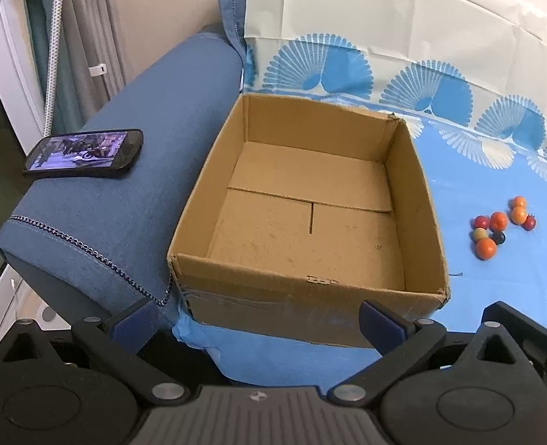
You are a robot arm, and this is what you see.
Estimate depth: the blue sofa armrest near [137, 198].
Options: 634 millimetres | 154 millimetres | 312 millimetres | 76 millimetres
312 millimetres
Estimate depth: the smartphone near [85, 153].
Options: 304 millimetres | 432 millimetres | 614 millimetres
304 millimetres
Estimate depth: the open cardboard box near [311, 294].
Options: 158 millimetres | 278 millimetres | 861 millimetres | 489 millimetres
278 millimetres
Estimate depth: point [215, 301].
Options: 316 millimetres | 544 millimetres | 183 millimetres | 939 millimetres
316 millimetres
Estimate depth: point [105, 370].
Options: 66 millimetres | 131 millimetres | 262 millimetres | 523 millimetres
66 millimetres
